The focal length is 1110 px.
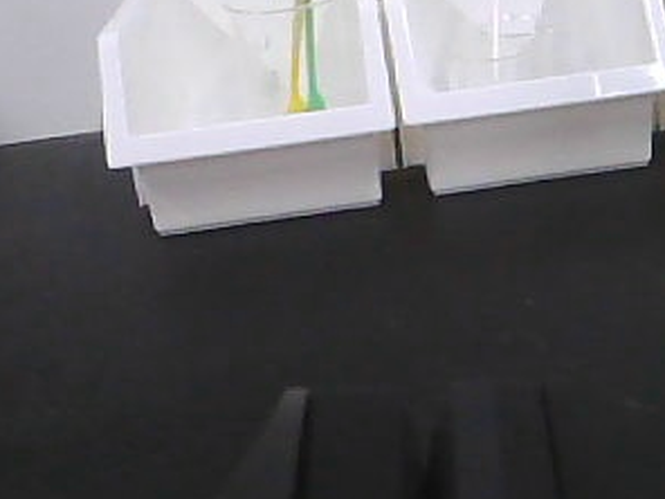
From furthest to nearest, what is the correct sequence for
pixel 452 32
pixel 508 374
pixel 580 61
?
pixel 452 32
pixel 580 61
pixel 508 374

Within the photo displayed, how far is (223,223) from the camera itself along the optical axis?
63.4 cm

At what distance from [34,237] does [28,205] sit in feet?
0.179

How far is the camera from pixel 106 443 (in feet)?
1.530

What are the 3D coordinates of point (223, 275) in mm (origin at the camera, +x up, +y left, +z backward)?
(-13, 56, -584)

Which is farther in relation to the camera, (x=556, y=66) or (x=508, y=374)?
(x=556, y=66)

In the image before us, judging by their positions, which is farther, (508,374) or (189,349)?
(189,349)

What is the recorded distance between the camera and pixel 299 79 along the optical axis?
69.7cm

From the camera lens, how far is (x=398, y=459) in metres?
0.101

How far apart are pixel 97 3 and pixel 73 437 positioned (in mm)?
403

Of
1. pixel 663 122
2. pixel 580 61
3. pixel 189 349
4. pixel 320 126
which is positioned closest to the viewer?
pixel 189 349

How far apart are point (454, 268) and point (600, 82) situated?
0.444 feet

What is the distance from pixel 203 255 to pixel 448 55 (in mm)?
280

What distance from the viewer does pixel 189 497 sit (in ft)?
1.399

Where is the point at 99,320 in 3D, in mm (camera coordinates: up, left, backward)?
(-35, 114, -562)

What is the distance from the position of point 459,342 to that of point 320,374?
2.50 inches

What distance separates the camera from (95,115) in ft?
2.696

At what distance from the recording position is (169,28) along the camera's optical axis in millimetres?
727

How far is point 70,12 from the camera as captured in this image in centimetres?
78.9

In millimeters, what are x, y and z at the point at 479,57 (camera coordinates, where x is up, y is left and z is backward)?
(139, -106, -792)

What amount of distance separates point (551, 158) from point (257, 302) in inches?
7.60

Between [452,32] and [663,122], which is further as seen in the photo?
[452,32]

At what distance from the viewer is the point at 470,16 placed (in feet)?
2.594
